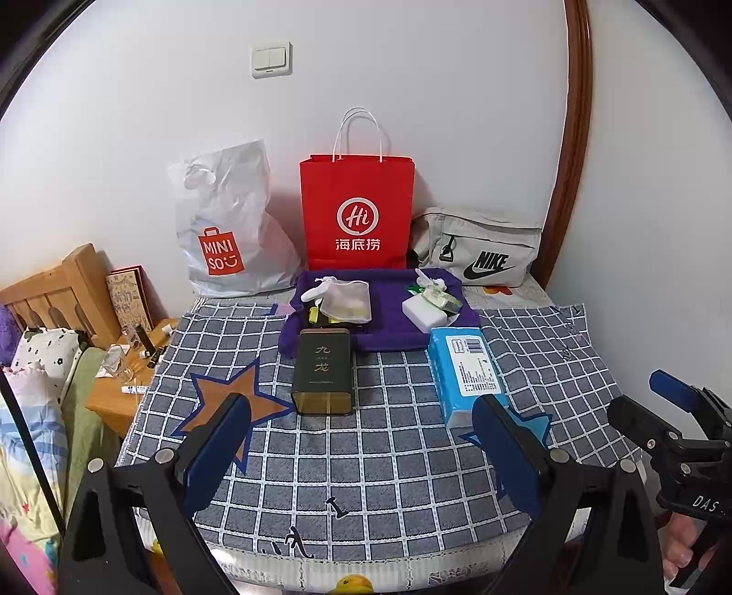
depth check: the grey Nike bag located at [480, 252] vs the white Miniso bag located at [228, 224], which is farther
grey Nike bag
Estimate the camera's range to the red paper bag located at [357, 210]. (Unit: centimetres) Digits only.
54.6
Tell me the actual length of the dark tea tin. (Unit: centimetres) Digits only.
13.2
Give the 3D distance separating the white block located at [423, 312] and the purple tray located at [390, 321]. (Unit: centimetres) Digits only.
6.8
